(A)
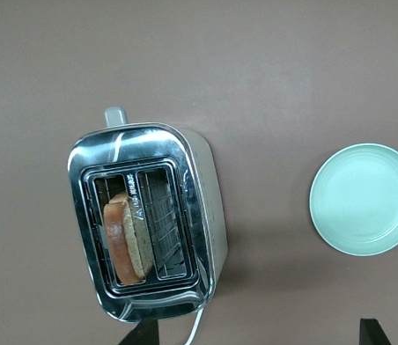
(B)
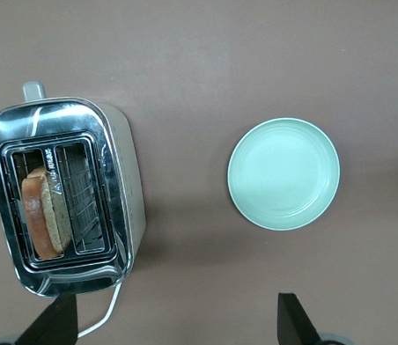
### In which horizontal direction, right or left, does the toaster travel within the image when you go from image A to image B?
left

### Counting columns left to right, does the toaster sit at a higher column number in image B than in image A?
no

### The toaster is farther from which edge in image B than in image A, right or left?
right

